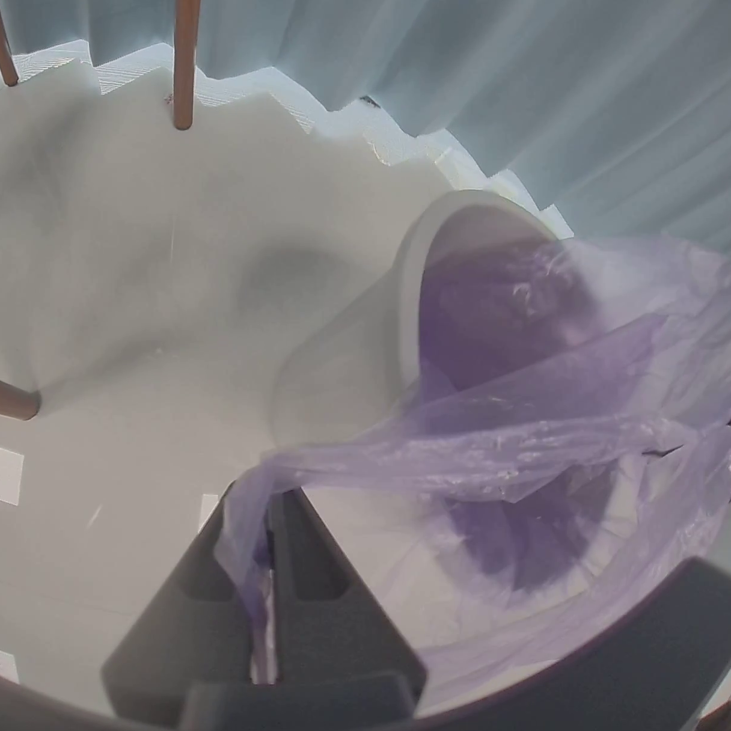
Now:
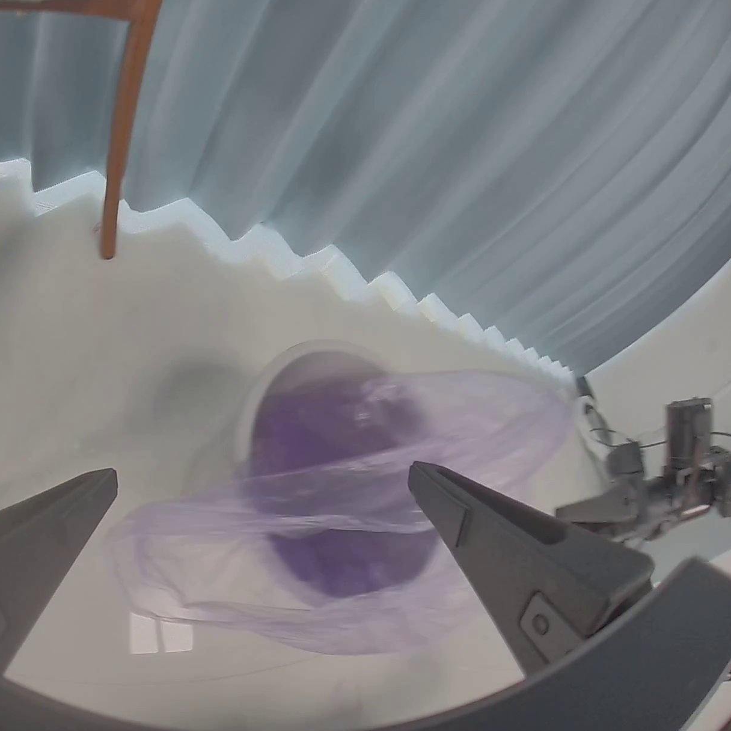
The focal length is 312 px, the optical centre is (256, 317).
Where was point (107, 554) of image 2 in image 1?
[174, 468]
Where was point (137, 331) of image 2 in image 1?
[221, 207]
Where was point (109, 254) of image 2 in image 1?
[185, 124]
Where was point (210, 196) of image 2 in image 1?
[302, 60]
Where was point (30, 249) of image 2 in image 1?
[94, 126]
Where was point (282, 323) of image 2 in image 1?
[392, 211]
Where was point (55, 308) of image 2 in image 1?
[123, 183]
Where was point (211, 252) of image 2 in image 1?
[306, 126]
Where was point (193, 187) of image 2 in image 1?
[281, 54]
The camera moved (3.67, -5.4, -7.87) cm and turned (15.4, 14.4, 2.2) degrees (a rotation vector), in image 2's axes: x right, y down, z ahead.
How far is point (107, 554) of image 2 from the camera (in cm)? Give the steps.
Same point in image 1: (174, 468)
Lens distortion: too large to triangulate
Depth ≈ 28.2 cm
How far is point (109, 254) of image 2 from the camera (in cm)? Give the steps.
Same point in image 1: (185, 124)
Lens distortion: too large to triangulate
Depth ≈ 51.0 cm
